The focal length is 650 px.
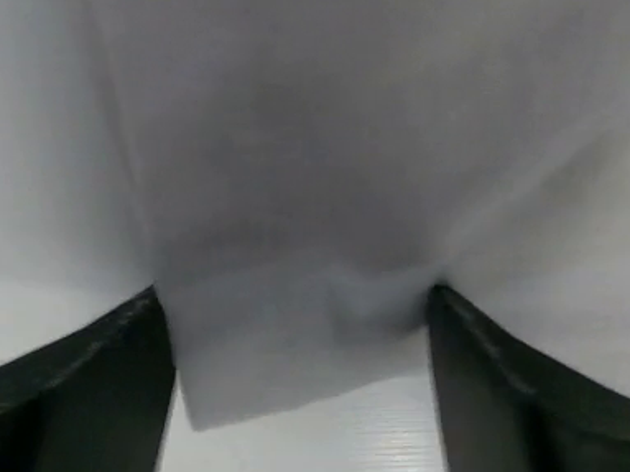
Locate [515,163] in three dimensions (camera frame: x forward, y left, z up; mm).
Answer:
(123, -38, 14)

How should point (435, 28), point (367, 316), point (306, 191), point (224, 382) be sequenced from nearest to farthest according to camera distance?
1. point (435, 28)
2. point (306, 191)
3. point (367, 316)
4. point (224, 382)

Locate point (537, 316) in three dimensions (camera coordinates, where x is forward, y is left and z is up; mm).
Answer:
(155, -54, -19)

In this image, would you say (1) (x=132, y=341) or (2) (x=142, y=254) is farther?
(2) (x=142, y=254)

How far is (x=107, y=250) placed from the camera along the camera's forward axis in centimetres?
14.1

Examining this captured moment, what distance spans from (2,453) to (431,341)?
0.282 ft

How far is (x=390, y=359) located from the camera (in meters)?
0.168

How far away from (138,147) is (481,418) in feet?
0.253

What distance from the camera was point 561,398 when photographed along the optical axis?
80mm

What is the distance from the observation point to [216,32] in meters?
0.105

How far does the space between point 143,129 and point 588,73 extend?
0.079m

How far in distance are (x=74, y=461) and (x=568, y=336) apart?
120 mm

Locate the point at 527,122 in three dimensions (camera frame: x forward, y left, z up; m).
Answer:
(0.116, -0.039, 0.021)

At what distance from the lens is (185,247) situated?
14.0 centimetres

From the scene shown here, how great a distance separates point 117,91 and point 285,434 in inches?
4.78

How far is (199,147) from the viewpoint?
0.121 m

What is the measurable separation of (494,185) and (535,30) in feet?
0.108

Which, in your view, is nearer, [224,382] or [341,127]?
[341,127]

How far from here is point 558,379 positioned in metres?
0.089

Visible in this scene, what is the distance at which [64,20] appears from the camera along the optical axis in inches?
4.10

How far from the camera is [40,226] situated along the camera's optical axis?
0.136m

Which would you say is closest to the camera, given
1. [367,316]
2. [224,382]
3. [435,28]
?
[435,28]

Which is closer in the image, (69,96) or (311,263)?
(69,96)
